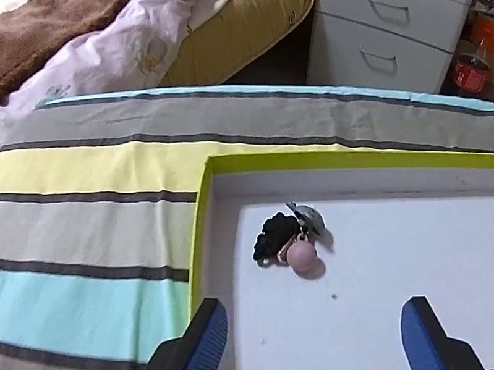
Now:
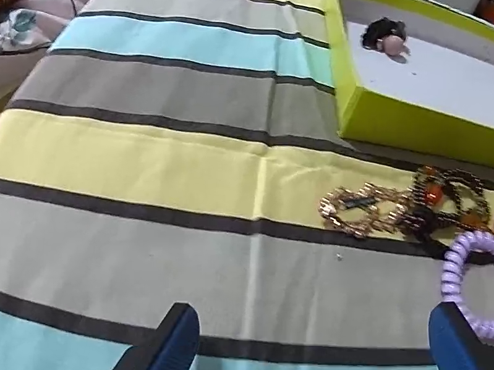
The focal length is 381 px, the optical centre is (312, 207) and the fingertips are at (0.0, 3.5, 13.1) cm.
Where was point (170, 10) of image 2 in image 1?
[28, 248]
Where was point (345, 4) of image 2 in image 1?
[227, 190]
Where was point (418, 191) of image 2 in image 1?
out of view
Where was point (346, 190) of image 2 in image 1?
out of view
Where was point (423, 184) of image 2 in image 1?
out of view
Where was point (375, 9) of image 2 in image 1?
[278, 180]
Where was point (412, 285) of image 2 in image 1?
out of view
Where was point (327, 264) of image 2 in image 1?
out of view
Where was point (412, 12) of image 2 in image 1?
[337, 167]
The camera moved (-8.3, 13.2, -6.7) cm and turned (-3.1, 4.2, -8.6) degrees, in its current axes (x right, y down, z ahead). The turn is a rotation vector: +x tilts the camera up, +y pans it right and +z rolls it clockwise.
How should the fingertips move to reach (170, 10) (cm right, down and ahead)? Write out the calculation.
Match in image 1: (28, 248)
Lens distortion: too large to triangulate
Estimated depth ≈ 23.8 cm
Right of the camera ≈ -10.4 cm
Down from the camera ≈ -14.4 cm
Offset = (right, down, depth) − fingertips = (-10.4, -14.4, 23.8) − (0.0, 3.5, 13.1) = (-10.4, -17.9, 10.7) cm
Between the fingers? no
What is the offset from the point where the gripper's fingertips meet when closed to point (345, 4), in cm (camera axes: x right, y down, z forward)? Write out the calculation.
Match in image 1: (227, 190)
Lens distortion: too large to triangulate
Estimated depth ≈ 27.5 cm
Right of the camera ≈ 2.7 cm
Down from the camera ≈ -16.4 cm
Offset = (right, down, depth) − fingertips = (2.7, -16.4, 27.5) − (0.0, 3.5, 13.1) = (2.7, -19.9, 14.4) cm
Between the fingers? no
